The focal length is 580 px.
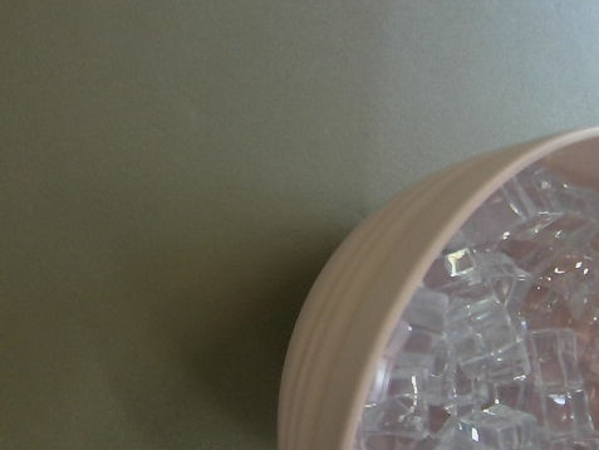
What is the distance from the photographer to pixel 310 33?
23.4 centimetres

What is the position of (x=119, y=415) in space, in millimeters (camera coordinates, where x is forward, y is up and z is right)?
(214, -69, -66)

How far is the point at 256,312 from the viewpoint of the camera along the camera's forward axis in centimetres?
23.6

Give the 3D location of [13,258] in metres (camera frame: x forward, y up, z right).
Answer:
(0.190, -0.011, -0.094)

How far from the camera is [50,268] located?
0.643ft

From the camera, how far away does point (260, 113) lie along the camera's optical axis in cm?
22.7

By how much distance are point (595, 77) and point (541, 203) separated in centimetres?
15.2

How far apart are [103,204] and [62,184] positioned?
0.050ft

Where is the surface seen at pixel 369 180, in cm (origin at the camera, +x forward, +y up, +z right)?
(25.6, 2.0, 3.1)

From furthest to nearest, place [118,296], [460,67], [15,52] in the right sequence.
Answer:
1. [460,67]
2. [118,296]
3. [15,52]

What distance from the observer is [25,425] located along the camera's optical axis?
198 mm

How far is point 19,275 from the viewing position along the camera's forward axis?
192 mm

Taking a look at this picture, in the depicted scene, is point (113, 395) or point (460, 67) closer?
point (113, 395)

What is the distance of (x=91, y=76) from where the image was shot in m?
0.195

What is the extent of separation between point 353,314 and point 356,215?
0.116 m

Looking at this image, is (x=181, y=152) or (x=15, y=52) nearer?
(x=15, y=52)

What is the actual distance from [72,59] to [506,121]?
8.07 inches

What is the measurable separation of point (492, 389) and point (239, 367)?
0.097 metres

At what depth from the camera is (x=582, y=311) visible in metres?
0.232

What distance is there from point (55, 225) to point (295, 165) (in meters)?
0.094

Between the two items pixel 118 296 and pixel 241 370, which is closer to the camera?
pixel 118 296

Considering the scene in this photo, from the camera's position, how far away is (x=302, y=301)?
0.807ft

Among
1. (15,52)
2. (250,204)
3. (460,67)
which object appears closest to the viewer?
(15,52)
